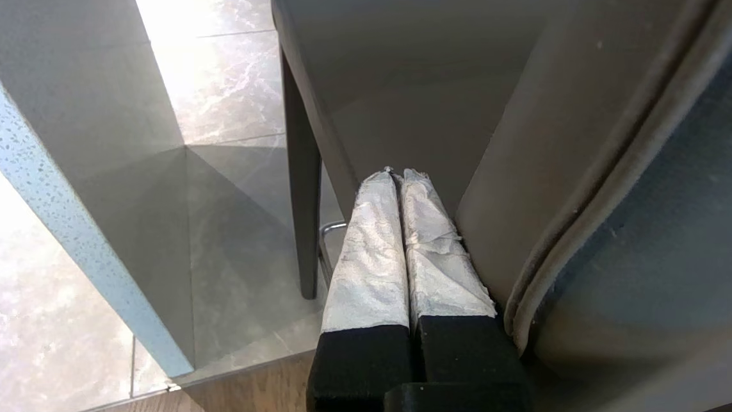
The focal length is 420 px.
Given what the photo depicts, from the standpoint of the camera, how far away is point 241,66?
1364 mm

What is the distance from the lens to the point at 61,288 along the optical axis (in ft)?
2.599

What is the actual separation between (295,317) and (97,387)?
1.135 feet

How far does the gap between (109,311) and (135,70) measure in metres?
0.447

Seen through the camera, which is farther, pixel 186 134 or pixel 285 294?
pixel 186 134

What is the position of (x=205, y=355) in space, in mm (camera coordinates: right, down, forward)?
(-286, 265, 728)

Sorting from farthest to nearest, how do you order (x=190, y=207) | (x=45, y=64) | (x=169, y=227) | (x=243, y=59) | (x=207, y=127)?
(x=243, y=59) → (x=207, y=127) → (x=190, y=207) → (x=169, y=227) → (x=45, y=64)

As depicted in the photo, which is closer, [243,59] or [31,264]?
[31,264]

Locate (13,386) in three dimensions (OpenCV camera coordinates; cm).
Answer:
(-58.5, 30.0, 66.8)

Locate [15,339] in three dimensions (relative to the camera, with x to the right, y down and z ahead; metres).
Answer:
(-0.625, 0.239, 0.718)

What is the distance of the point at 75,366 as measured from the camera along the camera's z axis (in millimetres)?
697

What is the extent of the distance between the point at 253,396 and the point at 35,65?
56.8 centimetres

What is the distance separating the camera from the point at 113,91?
545 mm

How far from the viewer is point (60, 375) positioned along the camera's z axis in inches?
27.00

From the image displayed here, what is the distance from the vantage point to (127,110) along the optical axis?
610 mm

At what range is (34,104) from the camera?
1.068 feet

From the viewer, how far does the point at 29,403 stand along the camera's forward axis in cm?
65.3

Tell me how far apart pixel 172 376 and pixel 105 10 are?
58.0cm

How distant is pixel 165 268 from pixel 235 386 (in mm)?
233

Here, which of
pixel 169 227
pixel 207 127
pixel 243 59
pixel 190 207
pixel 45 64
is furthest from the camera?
pixel 243 59

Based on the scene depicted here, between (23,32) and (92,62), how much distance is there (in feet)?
0.551

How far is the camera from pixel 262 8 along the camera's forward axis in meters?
1.650

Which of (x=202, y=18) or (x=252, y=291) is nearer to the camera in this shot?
(x=252, y=291)
